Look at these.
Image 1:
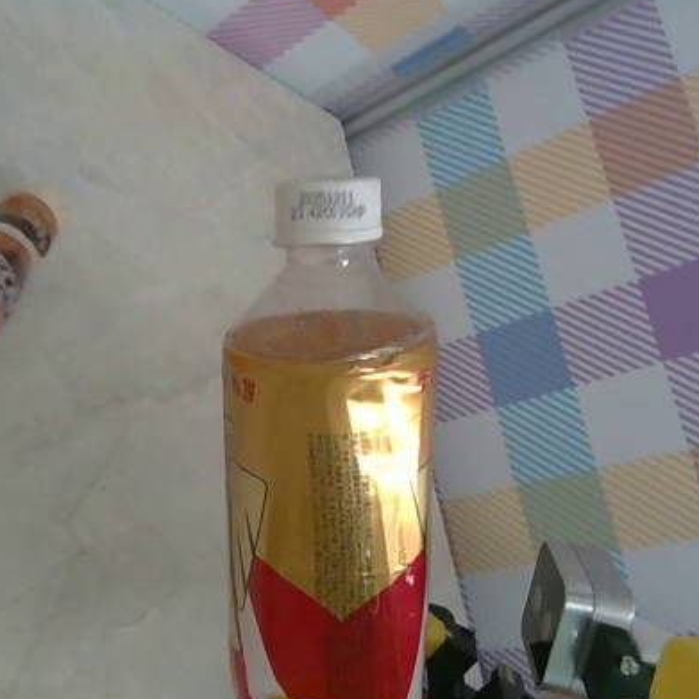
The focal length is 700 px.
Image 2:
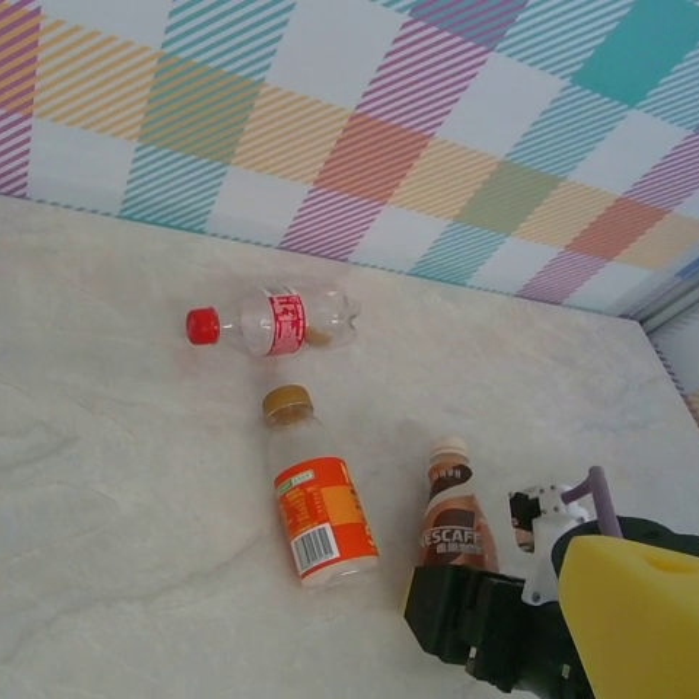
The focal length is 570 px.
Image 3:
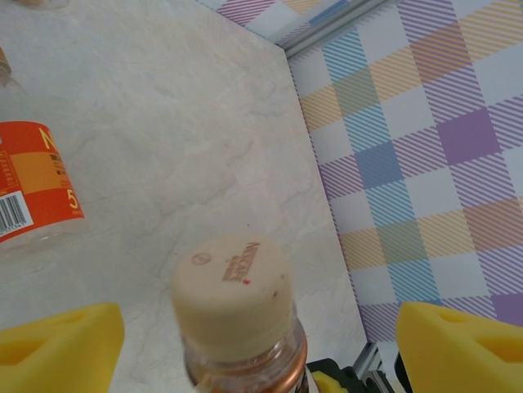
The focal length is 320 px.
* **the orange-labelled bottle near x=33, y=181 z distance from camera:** 214 millimeters.
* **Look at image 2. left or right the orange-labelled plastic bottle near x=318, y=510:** Right.
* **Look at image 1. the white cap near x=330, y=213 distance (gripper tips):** 130 millimeters.
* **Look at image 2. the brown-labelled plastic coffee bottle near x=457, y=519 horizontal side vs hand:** Right.
